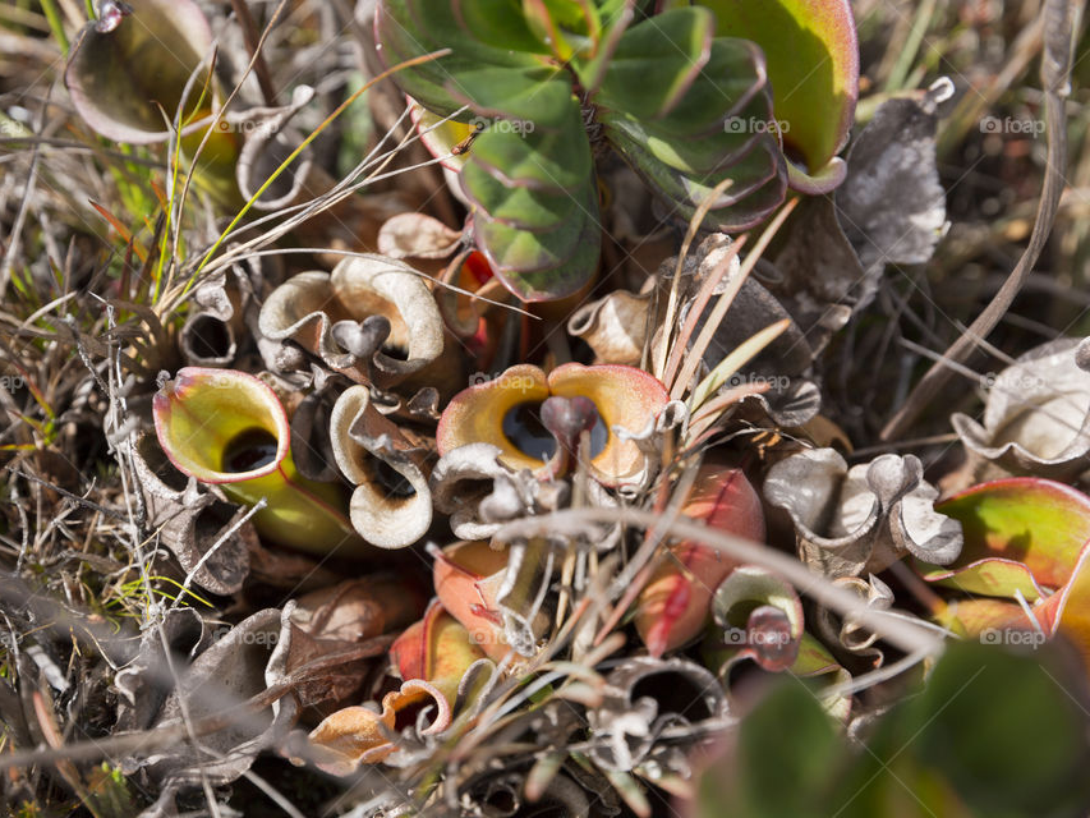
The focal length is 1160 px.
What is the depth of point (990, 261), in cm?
53.8
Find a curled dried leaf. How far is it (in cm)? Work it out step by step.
Position in the image: (860, 513)
Edges: (763, 485), (960, 538)
Span in the image = √((960 - 763)² + (538 - 485)²) = 204 px
Physical span ≈ 6.7 cm
Depth = focal length × physical span / span in the image = 1160 × 6.7 / 204 = 38.1 cm
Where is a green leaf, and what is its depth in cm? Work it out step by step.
Position in the image: (711, 141)
Edges: (690, 212), (734, 41)
Span in the image = √((734 - 690)² + (212 - 41)²) = 177 px
Physical span ≈ 5.5 cm
Depth = focal length × physical span / span in the image = 1160 × 5.5 / 177 = 36.0 cm
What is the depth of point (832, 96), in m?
0.40
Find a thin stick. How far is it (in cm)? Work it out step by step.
Position in the image: (744, 554)
Edges: (510, 523), (943, 642)
Span in the image = √((943 - 510)² + (642 - 523)²) = 449 px
Physical span ≈ 11.7 cm
Depth = focal length × physical span / span in the image = 1160 × 11.7 / 449 = 30.2 cm
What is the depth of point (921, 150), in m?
0.45
